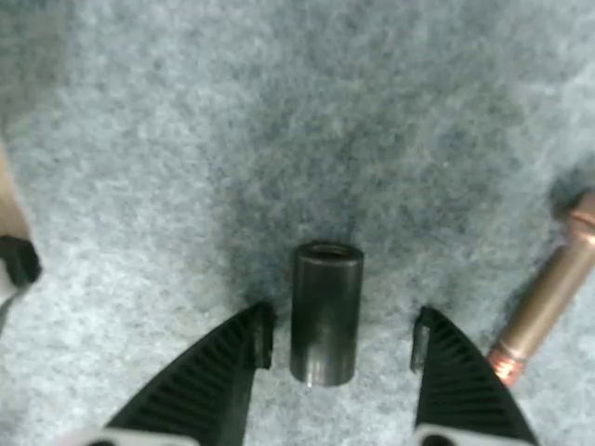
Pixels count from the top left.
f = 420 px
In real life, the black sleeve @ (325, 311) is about 0.043m long.
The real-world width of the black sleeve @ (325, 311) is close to 0.020m.
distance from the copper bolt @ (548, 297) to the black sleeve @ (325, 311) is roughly 0.064m
